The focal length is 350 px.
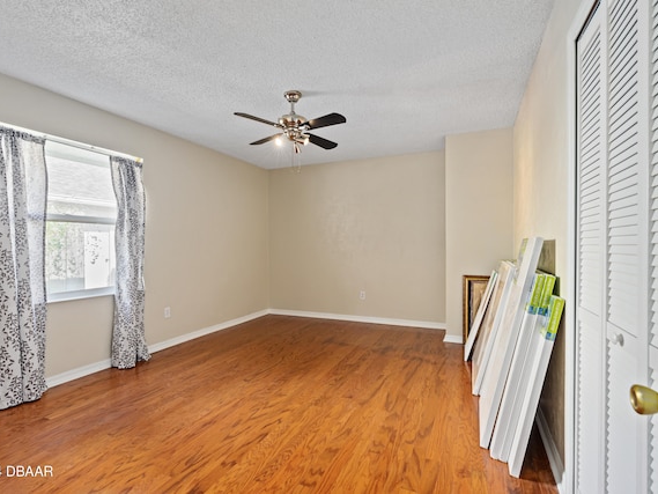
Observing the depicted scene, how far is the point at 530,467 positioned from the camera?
1.89m

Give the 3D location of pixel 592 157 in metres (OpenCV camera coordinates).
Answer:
(1.03, -0.35, 1.35)

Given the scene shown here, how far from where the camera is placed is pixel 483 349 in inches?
113

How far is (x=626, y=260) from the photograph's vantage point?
1.01m

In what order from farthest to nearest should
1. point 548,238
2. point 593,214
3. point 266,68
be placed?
point 266,68, point 548,238, point 593,214

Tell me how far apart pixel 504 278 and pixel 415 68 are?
179cm

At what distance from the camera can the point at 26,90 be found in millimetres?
2817

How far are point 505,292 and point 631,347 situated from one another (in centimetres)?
175

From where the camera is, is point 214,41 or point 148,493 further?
point 214,41

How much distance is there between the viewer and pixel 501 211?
156 inches

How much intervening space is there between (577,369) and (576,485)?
0.49 metres

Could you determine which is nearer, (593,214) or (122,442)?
(593,214)

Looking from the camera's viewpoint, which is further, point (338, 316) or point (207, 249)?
point (338, 316)

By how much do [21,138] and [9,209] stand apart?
591 millimetres

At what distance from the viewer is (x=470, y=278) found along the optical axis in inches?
156

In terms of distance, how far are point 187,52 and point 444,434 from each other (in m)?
3.04

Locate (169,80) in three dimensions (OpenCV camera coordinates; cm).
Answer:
(-127, -133, 276)

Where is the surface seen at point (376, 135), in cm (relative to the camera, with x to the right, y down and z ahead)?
(58, -135, 419)

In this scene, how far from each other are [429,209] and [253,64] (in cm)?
326

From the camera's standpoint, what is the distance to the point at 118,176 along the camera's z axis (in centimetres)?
348

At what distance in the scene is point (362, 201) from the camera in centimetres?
539

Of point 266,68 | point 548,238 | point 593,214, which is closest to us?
point 593,214

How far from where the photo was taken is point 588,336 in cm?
138
